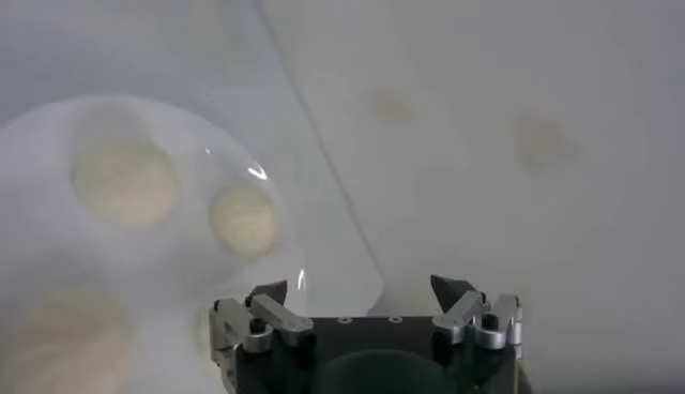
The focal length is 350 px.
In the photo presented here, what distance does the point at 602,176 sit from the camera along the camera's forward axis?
0.445 m

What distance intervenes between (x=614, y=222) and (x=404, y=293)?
13.00 inches

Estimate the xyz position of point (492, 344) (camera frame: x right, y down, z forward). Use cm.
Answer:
(6.0, 5.7, 14.3)

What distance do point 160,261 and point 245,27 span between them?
17.84 inches

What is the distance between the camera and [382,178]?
1.942 feet

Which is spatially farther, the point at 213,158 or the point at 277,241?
the point at 277,241

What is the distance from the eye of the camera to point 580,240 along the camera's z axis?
0.475 metres

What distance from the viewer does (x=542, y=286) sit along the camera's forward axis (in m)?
0.514

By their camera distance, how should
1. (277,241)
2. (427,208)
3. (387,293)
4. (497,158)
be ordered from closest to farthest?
1. (277,241)
2. (497,158)
3. (427,208)
4. (387,293)

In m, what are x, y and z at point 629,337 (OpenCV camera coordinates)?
(0.389, 0.183, 0.477)

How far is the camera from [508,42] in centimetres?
45.7

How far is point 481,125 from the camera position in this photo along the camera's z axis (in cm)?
49.9

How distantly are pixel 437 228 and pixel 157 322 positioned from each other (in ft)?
1.357

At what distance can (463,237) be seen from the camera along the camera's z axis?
55.1 centimetres

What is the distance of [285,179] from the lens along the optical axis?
527mm

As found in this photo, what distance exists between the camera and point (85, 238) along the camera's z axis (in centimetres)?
27.9

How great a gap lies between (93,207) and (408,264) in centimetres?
46.2

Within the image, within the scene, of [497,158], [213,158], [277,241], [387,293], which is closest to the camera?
[213,158]

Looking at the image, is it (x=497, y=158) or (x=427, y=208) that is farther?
(x=427, y=208)

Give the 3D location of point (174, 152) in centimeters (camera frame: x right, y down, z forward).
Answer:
(-18.0, -5.4, 37.1)

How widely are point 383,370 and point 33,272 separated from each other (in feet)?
0.855

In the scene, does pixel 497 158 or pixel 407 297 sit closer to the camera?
pixel 497 158

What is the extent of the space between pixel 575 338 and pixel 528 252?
0.144m
